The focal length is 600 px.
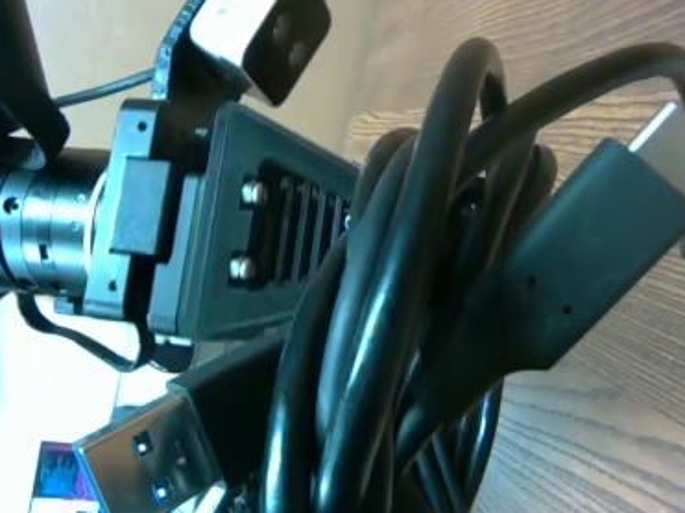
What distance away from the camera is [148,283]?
6.53 inches

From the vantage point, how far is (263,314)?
167mm

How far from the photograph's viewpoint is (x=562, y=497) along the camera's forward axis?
34.5 centimetres

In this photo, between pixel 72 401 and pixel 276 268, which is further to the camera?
pixel 72 401

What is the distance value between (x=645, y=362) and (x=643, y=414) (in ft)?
0.09

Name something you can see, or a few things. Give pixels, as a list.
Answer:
- silvery USB plug [148,456]
- black plug [648,163]
- coil [407,299]

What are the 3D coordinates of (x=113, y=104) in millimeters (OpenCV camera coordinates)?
(-311, -207, 818)

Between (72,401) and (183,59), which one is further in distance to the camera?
(72,401)

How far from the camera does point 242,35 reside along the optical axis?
0.20 metres

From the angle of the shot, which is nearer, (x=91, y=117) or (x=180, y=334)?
(x=180, y=334)

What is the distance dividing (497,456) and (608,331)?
0.13 meters

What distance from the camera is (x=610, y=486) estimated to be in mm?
315

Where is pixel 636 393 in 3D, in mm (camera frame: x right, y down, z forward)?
(154, 72, 310)

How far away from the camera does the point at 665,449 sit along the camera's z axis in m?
0.29

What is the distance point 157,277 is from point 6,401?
3956mm

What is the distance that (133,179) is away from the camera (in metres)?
0.16

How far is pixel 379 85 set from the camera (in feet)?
2.65

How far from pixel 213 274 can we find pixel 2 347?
3.86 m
